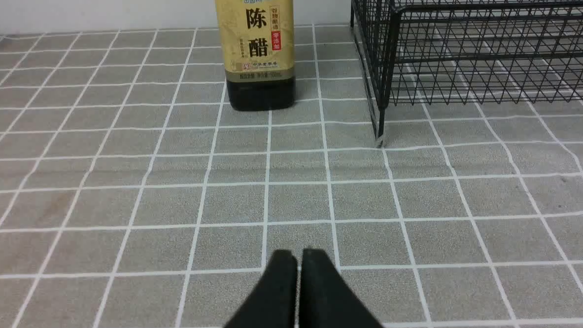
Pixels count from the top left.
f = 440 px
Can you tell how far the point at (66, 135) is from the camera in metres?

0.393 meters.

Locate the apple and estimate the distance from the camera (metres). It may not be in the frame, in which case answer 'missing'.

missing

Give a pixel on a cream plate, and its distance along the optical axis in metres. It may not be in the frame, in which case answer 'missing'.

missing

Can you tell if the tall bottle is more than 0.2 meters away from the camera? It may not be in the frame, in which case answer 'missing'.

Yes.

